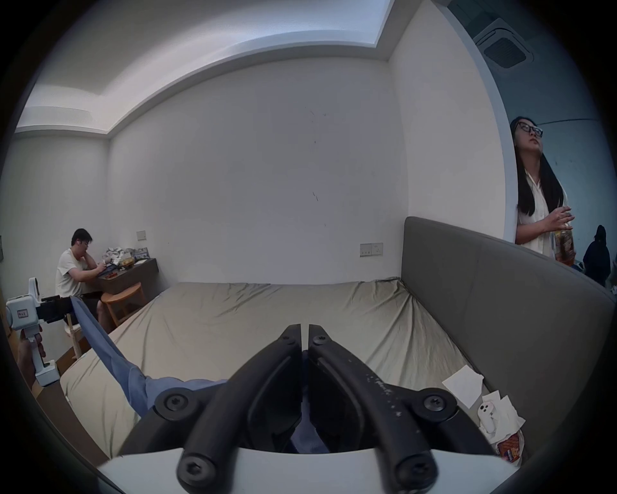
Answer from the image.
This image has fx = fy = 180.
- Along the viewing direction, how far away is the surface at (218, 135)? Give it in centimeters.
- I'd say 112.5 centimeters.
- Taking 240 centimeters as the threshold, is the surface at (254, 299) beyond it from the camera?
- No
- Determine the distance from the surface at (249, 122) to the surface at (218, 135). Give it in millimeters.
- 266 millimeters or so.
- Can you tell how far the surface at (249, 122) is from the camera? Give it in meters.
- I'd say 1.098 meters.
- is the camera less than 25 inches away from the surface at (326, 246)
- No
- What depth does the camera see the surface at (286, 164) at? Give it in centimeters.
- Close to 117.2 centimeters.
